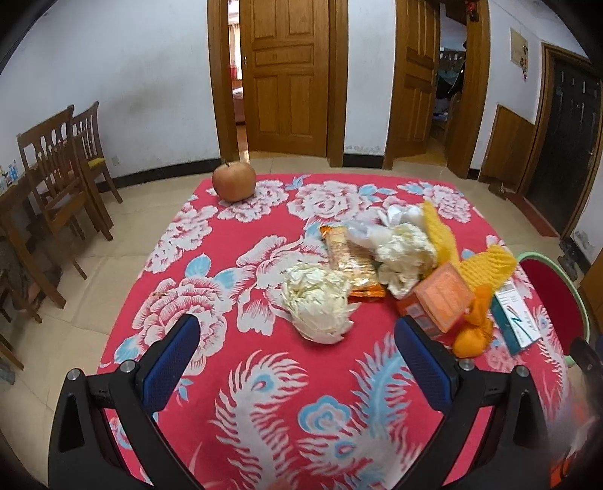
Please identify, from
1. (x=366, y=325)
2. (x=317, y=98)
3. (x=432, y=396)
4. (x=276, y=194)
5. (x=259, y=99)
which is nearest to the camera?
(x=432, y=396)

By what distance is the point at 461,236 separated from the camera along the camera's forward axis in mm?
294

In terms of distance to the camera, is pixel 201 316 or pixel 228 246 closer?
pixel 201 316

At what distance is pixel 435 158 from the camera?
85.47 inches

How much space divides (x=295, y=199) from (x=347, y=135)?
5.077ft

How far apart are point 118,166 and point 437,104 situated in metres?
4.726

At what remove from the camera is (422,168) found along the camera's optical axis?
1914mm

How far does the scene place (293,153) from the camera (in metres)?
2.004

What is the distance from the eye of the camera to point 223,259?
26.2 cm

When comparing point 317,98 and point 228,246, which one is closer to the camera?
point 228,246

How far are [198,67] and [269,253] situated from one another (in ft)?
5.713

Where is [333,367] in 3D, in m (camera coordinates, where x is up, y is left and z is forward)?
(-0.095, -0.028, 0.169)

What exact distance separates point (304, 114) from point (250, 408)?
6.681 ft

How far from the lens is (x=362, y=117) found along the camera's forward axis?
151.4 cm

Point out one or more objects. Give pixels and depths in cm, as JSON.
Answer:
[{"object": "apple", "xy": [234, 181], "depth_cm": 32.7}, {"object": "red flowered tablecloth", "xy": [264, 377], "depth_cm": 16.3}, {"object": "orange box", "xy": [439, 302], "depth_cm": 15.4}, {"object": "snack wrapper", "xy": [352, 264], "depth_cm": 22.9}, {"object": "crumpled white paper ball", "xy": [319, 302], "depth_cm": 17.1}]

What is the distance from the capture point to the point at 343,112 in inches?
58.68

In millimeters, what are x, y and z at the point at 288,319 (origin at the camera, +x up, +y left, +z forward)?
(-64, 9, 205)

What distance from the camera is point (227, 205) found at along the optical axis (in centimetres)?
35.3
